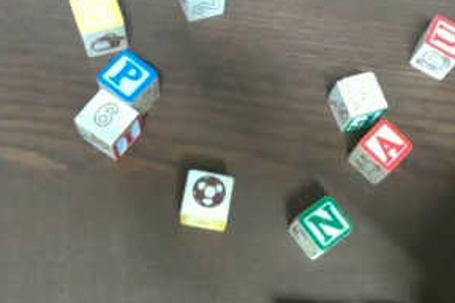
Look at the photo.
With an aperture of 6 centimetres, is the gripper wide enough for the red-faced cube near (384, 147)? yes
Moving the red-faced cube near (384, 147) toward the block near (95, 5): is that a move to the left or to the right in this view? left
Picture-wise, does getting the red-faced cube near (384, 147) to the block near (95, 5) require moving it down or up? up
